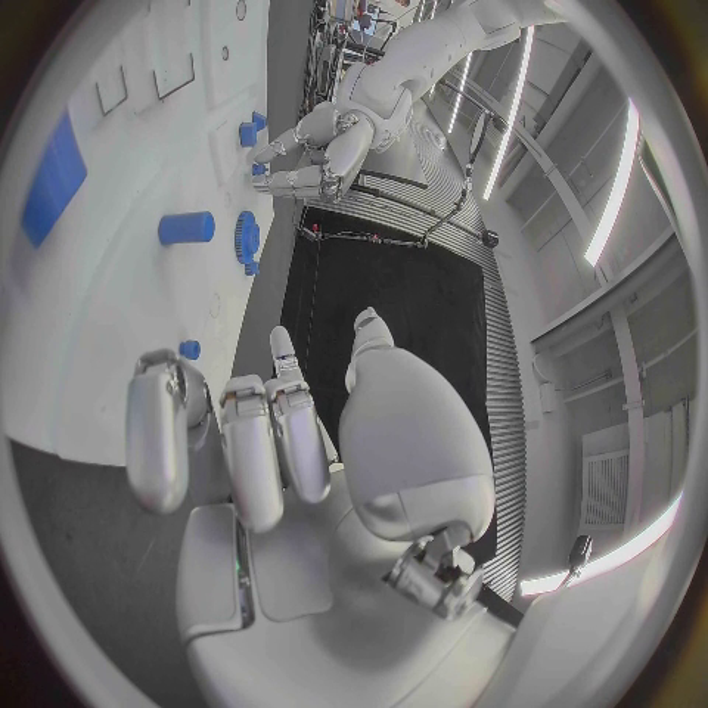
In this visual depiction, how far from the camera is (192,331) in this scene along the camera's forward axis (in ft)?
0.507

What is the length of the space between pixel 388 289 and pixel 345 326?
1.108ft

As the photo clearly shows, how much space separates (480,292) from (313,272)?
1.283 metres

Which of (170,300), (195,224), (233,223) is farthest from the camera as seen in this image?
(233,223)

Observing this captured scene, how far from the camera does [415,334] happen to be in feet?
3.855

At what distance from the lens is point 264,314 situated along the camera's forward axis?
1.502 feet

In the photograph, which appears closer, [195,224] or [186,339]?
[195,224]

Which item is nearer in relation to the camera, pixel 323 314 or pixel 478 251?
pixel 323 314

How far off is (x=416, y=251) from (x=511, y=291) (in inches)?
51.39

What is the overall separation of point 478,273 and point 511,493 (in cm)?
149.9

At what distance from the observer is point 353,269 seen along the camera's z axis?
1.175m

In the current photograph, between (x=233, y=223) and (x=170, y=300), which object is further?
(x=233, y=223)

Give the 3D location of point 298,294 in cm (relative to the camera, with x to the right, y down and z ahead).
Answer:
(-27.6, -26.9, 109.2)

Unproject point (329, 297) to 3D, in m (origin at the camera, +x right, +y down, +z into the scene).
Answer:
(-0.102, -0.258, 1.123)

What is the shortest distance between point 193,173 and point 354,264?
1.129m

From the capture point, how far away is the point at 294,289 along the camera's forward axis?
1.091 m

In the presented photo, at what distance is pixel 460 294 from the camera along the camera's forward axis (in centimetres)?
130.6

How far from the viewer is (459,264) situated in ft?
4.461

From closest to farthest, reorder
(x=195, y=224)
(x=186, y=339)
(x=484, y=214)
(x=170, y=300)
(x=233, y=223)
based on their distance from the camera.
1. (x=195, y=224)
2. (x=170, y=300)
3. (x=186, y=339)
4. (x=233, y=223)
5. (x=484, y=214)

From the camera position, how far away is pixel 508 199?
2147mm

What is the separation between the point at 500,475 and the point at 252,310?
179.2cm

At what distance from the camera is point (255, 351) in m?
0.411

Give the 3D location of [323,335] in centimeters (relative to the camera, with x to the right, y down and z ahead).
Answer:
(-13.0, -7.8, 108.5)
